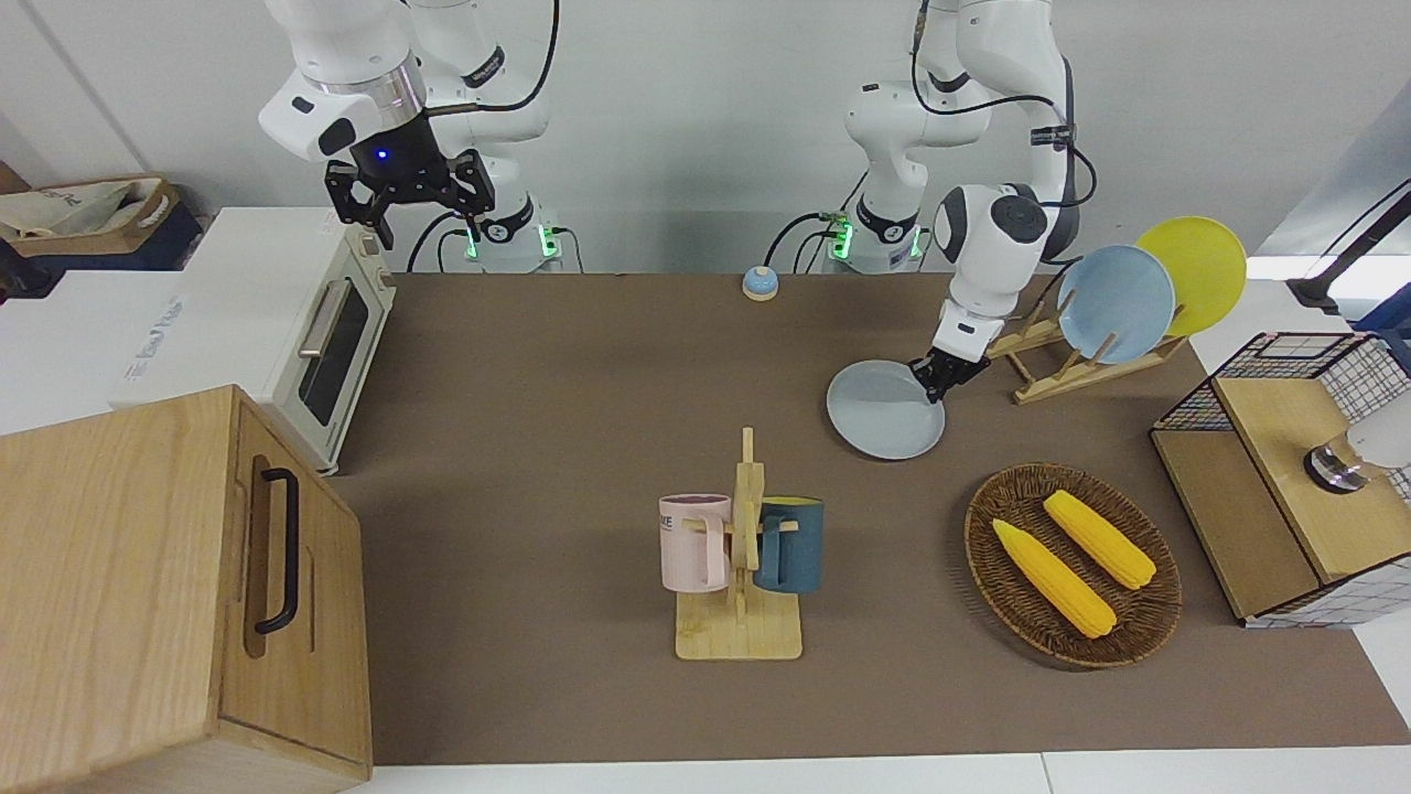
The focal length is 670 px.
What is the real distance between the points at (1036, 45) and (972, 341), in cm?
36.3
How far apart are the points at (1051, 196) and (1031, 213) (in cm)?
10.6
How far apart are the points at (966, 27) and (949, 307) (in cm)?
34.6
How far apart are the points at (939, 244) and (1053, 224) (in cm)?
14.1
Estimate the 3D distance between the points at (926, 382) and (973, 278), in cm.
21.0
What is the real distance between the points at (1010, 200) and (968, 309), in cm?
14.4
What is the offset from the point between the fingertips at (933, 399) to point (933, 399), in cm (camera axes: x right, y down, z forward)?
-0.5, 0.0, -1.5
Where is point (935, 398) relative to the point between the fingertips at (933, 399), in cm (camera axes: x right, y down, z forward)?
-0.3, -0.2, -2.0
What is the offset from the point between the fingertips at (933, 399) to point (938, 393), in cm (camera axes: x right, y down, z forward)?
-0.3, -1.0, -3.3
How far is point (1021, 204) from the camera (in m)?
0.812
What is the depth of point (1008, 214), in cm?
80.4
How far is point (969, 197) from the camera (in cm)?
87.8
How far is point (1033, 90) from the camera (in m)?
0.852
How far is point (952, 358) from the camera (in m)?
0.963
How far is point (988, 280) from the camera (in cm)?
84.1
